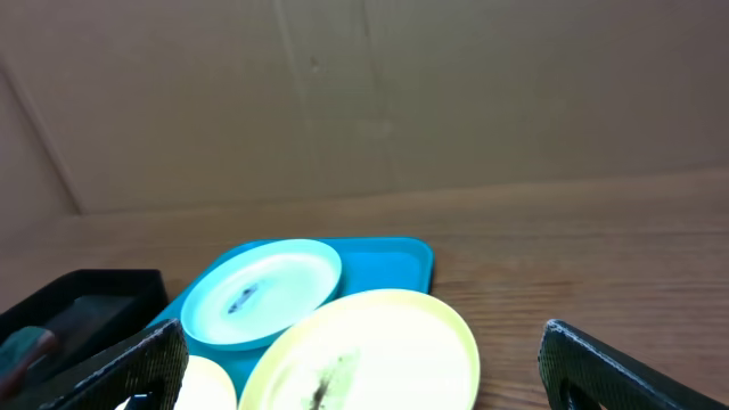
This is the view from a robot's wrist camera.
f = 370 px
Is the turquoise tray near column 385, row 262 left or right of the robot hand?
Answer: right
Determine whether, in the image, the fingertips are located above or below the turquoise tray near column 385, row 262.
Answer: below
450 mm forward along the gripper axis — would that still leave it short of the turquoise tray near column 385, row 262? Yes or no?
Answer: no
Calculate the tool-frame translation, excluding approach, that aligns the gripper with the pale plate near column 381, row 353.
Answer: 1.6 cm to the right; 17.9 cm down
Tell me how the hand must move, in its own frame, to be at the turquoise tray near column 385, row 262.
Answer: 2.7 cm to the right; 18.0 cm down; 30.7 cm forward
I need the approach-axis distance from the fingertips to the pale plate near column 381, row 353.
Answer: 16.4 cm
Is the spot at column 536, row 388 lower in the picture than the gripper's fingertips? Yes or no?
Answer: yes
